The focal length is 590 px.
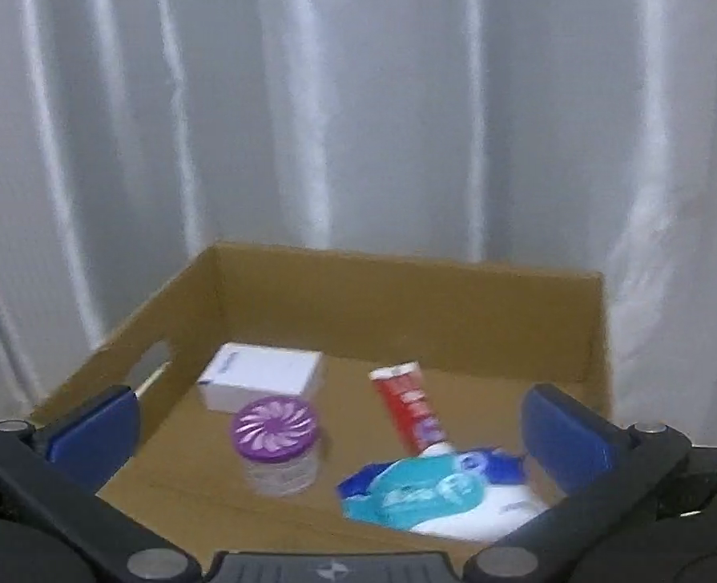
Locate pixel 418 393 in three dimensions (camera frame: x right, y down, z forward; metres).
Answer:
(0.051, 0.086, 0.502)

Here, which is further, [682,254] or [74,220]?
[74,220]

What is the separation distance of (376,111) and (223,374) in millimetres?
288

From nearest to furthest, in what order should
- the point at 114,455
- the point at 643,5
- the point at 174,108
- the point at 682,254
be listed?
1. the point at 114,455
2. the point at 643,5
3. the point at 682,254
4. the point at 174,108

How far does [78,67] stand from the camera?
61.4 centimetres

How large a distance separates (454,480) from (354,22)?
413 mm

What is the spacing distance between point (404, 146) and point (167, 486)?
0.398 m

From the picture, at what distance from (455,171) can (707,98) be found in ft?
0.847

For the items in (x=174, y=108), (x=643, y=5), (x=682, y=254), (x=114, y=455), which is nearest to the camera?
(x=114, y=455)

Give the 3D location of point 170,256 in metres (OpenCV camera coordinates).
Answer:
(-0.246, -0.045, 0.761)

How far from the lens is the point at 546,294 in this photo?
0.488 meters

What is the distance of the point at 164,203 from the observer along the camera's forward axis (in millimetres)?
724

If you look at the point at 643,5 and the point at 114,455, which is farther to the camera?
the point at 643,5

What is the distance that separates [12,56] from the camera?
0.579 m

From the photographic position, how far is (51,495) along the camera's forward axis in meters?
0.069

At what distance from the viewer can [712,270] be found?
0.534 m

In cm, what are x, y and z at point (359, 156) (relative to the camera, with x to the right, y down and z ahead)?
(0.1, -13.4, 59.4)

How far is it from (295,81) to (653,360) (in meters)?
0.476

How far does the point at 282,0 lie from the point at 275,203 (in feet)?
0.758

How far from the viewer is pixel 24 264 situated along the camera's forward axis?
2.330ft

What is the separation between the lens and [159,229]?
0.742 meters

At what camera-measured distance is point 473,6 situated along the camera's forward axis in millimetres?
498
